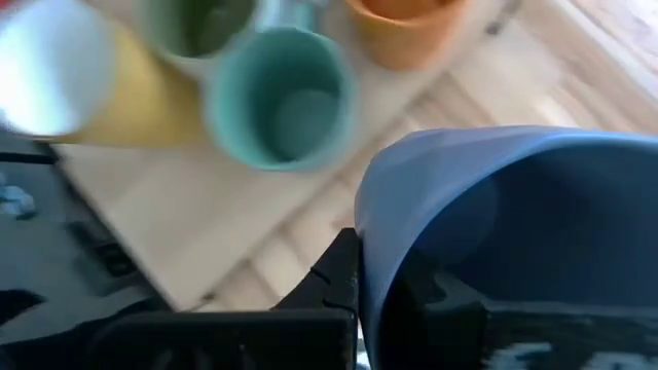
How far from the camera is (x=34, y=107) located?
204mm

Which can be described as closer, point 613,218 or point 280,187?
point 613,218

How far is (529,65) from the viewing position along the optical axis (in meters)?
0.310

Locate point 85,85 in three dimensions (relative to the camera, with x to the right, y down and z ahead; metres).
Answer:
(-0.152, -0.060, 0.200)

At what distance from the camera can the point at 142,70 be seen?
0.220 m

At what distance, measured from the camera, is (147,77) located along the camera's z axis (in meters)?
0.224

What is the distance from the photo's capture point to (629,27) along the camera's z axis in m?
0.298

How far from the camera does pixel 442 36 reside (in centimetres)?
22.6

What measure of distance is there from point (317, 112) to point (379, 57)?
2.74 inches

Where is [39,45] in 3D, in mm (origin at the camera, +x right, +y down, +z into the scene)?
(-185, -87, 206)

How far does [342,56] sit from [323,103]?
1.79 inches

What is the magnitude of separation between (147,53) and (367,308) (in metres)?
0.238

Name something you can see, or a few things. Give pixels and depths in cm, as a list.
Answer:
- blue-grey mug (514, 236): 13.9 cm

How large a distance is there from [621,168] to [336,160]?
217 mm

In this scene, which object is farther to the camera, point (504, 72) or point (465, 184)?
point (504, 72)

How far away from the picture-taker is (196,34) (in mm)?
296

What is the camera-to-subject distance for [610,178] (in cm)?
9.8

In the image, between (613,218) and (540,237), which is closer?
(613,218)
